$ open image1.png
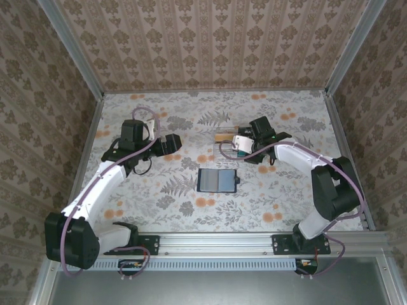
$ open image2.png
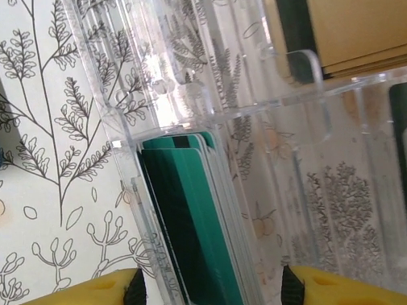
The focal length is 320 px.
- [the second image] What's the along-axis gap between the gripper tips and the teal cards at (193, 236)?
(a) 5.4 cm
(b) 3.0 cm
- b
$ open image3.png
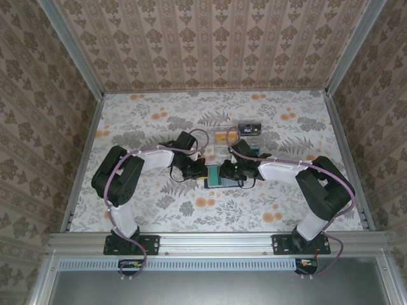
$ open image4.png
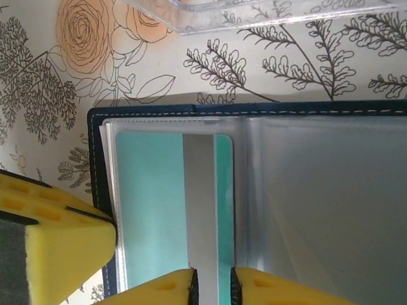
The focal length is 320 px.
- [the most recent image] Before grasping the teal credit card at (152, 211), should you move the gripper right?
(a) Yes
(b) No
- b
